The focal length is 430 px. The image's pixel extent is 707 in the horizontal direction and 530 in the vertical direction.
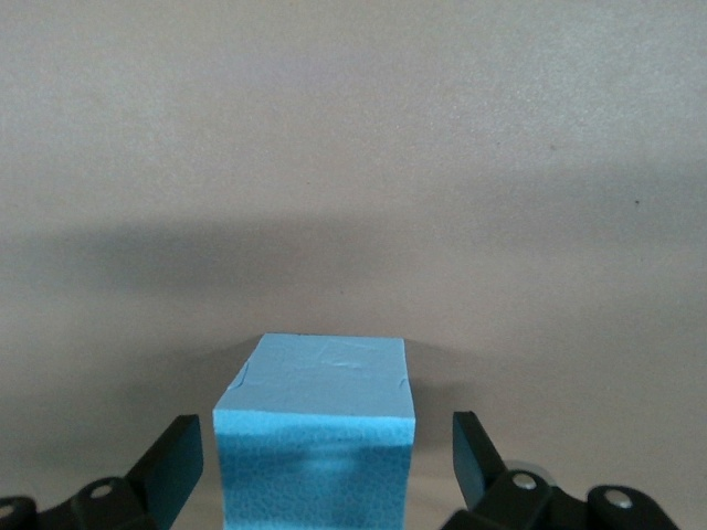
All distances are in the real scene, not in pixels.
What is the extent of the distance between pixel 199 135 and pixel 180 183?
0.021 meters

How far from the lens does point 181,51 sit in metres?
0.161

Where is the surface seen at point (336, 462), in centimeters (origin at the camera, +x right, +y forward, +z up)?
(-0.6, 12.7, -5.8)

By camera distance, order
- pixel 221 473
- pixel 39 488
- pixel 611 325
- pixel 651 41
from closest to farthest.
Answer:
pixel 221 473
pixel 651 41
pixel 611 325
pixel 39 488

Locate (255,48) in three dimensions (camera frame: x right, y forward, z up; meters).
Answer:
(-0.038, 0.159, 0.082)

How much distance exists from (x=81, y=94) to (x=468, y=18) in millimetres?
151

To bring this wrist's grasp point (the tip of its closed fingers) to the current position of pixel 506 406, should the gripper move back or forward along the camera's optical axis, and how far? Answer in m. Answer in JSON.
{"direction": "forward", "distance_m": 0.019}

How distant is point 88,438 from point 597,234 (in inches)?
9.45

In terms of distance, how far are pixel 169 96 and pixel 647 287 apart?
0.203m

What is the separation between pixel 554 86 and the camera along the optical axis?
0.514 feet

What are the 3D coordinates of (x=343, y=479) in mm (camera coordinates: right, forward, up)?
(-4, 128, -64)

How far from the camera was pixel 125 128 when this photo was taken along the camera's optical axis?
0.168 m

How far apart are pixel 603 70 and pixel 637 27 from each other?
0.017 m

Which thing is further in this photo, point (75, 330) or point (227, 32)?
point (75, 330)

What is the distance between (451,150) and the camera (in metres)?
0.163

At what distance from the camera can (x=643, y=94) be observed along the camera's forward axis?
6.13 inches

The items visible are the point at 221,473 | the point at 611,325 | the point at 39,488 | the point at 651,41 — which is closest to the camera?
the point at 221,473

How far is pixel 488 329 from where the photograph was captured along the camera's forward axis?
177mm

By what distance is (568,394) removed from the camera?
0.592ft

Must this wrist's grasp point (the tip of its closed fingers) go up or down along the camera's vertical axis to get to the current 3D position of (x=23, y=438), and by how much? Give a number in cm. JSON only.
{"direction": "down", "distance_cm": 2.1}

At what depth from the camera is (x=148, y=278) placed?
18.0cm

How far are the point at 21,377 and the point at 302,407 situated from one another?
15.1 cm

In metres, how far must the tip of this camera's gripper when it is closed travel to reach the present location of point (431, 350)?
0.052

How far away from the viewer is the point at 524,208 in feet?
0.545

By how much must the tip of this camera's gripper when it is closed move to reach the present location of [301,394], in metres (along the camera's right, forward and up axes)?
(-0.006, -0.030, 0.020)

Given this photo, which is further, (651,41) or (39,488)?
(39,488)

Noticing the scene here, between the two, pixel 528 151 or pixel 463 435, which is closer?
pixel 463 435
